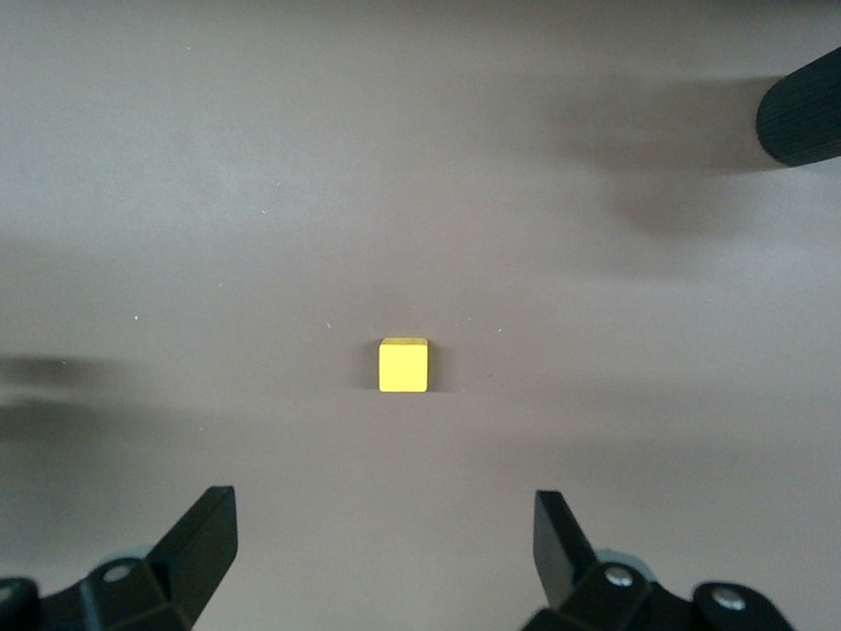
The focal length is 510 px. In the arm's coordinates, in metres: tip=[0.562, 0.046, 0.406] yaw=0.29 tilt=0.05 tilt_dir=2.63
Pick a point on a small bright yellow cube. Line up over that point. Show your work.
Small bright yellow cube: pixel (404, 355)
Spot straight below the gripper: (421, 345)
Offset right in the picture ≈ -0.019 m
Offset up in the picture ≈ -0.010 m
Picture right, in the arm's axes = (cos(yaw), sin(yaw)) = (cos(0.29), sin(0.29)) = (0.958, 0.286)
Picture up, in the arm's axes = (-sin(yaw), cos(yaw)) = (-0.286, 0.958)
Move = offset right * picture right + offset up * picture up = -0.019 * (0.958, 0.286) + (-0.010) * (-0.286, 0.958) = (-0.015, -0.015) m
Target = tip + move = (0.562, 0.046) + (-0.015, -0.015) = (0.547, 0.031) m
Distance to move = sqrt((-0.015)^2 + (-0.015)^2) = 0.021 m
Lined up to begin with (within 0.02 m)? 0.021 >= 0.02, so no
